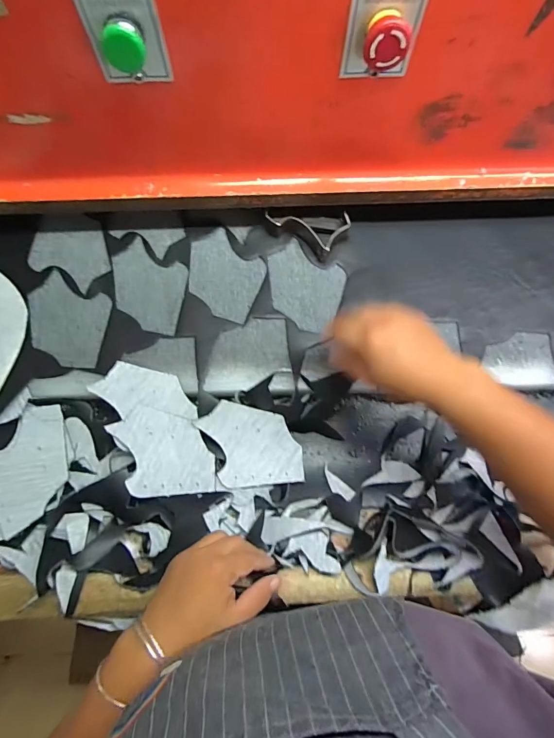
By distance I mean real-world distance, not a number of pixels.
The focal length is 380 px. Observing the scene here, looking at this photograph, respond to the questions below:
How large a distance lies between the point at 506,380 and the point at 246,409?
0.328 m

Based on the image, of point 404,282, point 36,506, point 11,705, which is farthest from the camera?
point 11,705

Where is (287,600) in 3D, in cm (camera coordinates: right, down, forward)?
(1.1, 23.7, 39.4)

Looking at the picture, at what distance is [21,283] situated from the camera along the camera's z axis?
0.506 meters

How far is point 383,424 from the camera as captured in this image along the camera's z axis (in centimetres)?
49.9

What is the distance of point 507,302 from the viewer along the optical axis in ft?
1.686

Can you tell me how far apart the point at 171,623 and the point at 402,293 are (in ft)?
1.461

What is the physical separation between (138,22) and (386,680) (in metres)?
0.500

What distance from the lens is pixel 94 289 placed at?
508 millimetres

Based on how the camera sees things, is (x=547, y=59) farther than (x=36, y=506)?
No

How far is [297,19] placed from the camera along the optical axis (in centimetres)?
40.0

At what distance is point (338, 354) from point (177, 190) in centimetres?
28.3

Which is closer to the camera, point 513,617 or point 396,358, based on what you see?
point 396,358

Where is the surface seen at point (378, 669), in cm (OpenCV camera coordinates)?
(6.0, 17.6, 22.5)

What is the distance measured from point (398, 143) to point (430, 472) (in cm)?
38.8

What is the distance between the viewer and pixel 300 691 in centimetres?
22.6

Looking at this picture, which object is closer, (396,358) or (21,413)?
(396,358)

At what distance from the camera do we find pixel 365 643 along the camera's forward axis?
0.243 metres

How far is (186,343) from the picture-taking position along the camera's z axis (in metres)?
0.493

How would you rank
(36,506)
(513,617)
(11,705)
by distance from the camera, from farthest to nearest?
(11,705)
(36,506)
(513,617)

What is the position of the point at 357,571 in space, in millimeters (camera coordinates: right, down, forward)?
(85, 213, 404)

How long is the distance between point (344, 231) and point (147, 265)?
267 millimetres

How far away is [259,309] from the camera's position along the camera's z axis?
50.7cm
